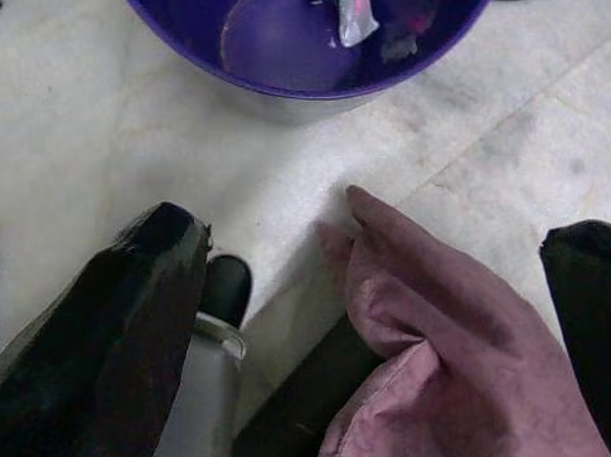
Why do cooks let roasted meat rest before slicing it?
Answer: Resting lets the juices settle back through the meat, so less runs out when it is cut.
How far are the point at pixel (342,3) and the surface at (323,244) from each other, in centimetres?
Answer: 28 centimeters
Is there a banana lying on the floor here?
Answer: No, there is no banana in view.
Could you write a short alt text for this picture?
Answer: A robot gripper reaches over a pale marbled surface with a crumpled cloth and an open round container nearby.
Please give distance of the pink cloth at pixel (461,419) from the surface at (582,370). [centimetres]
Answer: 15 centimeters
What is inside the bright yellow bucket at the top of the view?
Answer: The container at the top is purple rather than yellow, and it holds a few bits of what looks like litter.
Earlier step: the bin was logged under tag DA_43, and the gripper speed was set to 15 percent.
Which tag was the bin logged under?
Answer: The bin was logged under tag DA_43.
